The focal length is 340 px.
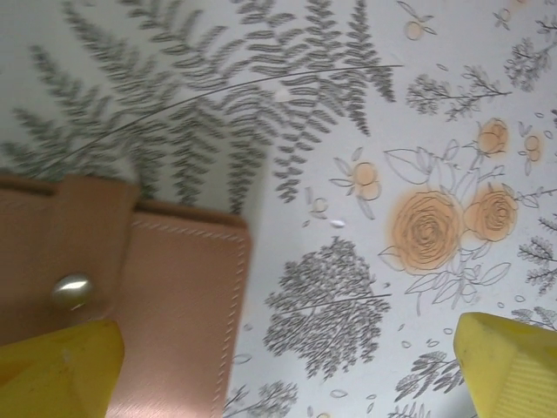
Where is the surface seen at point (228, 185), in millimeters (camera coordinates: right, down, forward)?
(-21, -10, 133)

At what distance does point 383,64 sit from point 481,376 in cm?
12.2

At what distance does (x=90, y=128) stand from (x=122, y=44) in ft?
0.103

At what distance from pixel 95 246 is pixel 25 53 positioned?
0.227ft

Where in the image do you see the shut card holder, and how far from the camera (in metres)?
(166, 297), 0.112 metres

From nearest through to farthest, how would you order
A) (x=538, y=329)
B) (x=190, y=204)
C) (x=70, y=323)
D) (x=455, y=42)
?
(x=538, y=329), (x=70, y=323), (x=190, y=204), (x=455, y=42)

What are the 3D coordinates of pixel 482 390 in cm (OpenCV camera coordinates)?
(4.9, 4.4, 8.2)

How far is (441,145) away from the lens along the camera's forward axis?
158 mm

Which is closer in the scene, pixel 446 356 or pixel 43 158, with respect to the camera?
pixel 43 158

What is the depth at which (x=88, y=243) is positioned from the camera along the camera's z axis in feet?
0.331

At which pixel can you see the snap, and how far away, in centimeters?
[72,292], 9.9 centimeters

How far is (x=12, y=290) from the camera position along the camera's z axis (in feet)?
0.326

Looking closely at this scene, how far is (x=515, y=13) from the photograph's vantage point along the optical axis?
0.163 metres

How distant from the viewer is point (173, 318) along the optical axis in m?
0.113

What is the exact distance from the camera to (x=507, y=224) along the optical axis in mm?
174

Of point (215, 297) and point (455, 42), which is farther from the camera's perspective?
point (455, 42)

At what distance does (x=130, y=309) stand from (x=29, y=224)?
4.0cm

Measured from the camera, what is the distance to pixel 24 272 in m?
0.100

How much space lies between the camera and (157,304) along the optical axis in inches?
4.36

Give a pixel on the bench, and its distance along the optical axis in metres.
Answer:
(287, 219), 0.141 metres
